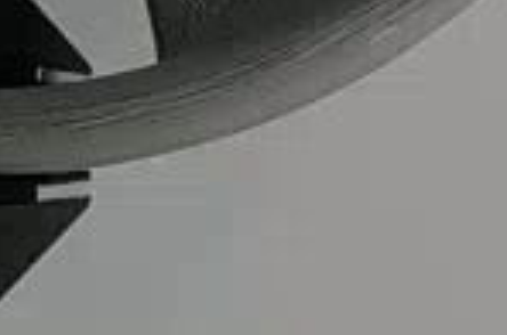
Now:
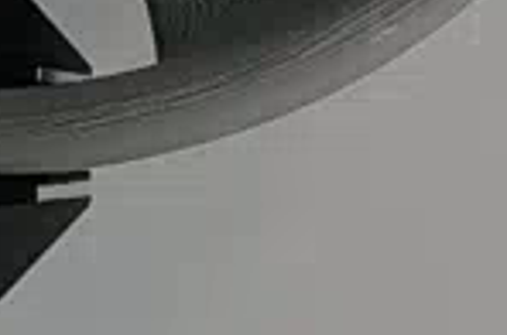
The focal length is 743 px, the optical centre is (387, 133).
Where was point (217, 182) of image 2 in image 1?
[215, 180]
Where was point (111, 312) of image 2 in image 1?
[113, 306]
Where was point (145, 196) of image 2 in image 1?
[146, 193]
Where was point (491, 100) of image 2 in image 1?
[480, 100]
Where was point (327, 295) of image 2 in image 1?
[321, 289]
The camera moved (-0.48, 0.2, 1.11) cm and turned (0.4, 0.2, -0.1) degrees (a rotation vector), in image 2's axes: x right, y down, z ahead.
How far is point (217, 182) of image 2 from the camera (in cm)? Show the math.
In image 1: (215, 180)
Lens distortion: small
With the camera's turn undone = (215, 180) rotated by (-0.4, -0.2, 0.1) degrees = (212, 185)
Parallax in x = 212 - 217 = -5 px, too small to triangulate
Depth ≈ 34.1 cm
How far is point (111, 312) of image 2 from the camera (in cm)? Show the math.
In image 1: (113, 306)
Lens distortion: small
With the camera's turn undone = (113, 306) rotated by (-0.4, -0.2, 0.1) degrees = (109, 311)
Parallax in x = 109 - 111 = -2 px, too small to triangulate
Depth ≈ 34.4 cm
